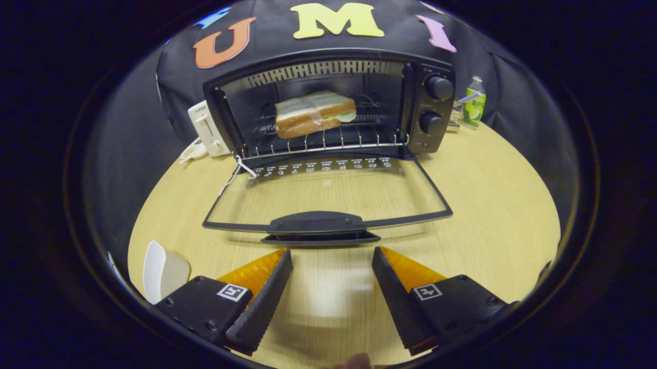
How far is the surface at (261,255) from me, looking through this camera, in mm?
153
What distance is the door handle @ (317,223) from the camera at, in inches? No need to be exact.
5
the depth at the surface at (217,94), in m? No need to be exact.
0.14
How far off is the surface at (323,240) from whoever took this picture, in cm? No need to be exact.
14
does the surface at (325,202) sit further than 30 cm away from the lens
no
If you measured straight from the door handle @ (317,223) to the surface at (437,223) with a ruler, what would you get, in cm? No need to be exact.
14
